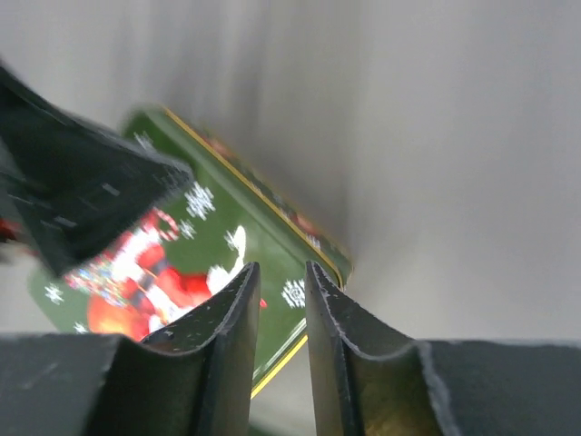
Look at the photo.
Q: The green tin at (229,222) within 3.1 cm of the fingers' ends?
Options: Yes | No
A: No
